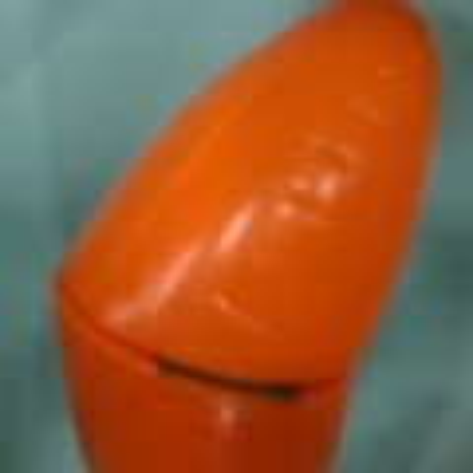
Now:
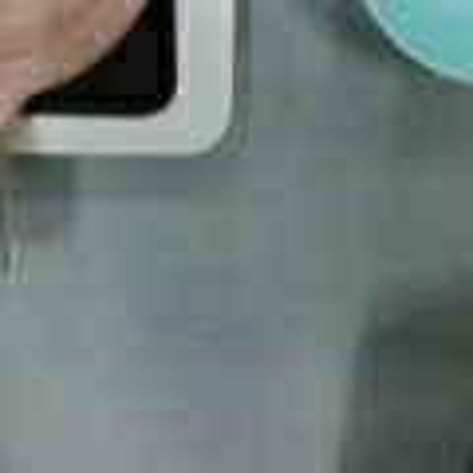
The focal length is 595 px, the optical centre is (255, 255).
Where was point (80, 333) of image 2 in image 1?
out of view
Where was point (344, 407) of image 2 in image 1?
out of view
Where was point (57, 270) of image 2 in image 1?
out of view
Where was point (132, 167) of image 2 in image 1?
out of view
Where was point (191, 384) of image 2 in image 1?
out of view
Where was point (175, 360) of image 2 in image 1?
out of view
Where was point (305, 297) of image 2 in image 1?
out of view
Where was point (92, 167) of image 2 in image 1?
out of view
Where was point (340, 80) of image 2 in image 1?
out of view
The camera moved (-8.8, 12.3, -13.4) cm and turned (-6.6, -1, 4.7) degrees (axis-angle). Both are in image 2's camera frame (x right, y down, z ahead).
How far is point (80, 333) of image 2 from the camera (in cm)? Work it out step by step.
Same point in image 1: out of view, so can't triangulate
Depth ≈ 29.6 cm
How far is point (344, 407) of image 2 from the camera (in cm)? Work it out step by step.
Same point in image 1: out of view, so can't triangulate
Depth ≈ 33.4 cm
